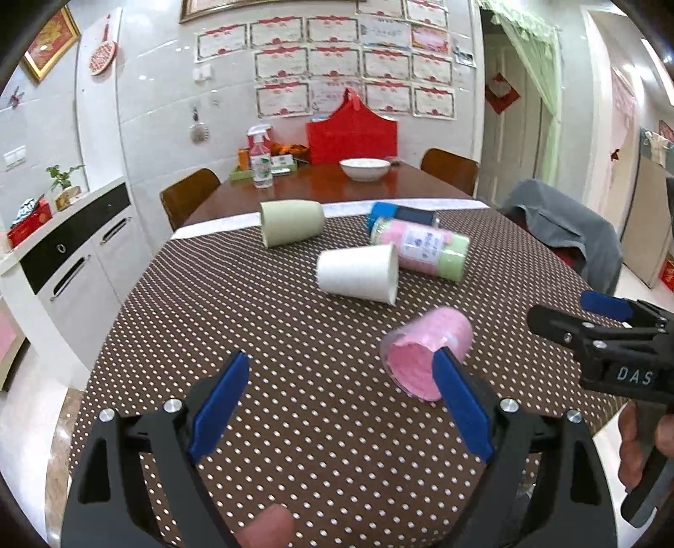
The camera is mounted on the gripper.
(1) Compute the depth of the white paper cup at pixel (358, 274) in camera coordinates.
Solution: About 11.4 inches
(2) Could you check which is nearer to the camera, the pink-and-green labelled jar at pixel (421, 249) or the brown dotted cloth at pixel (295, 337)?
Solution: The brown dotted cloth
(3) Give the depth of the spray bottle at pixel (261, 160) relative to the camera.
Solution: About 30.0 inches
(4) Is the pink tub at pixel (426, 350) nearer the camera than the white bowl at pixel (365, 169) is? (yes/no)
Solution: Yes
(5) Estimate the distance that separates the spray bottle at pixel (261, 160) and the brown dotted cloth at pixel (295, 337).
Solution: About 27.4 inches
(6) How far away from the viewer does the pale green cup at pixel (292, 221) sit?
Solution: About 16.5 inches
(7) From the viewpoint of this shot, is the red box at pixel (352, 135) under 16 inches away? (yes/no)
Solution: No
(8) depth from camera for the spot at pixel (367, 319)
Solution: About 11.8 inches
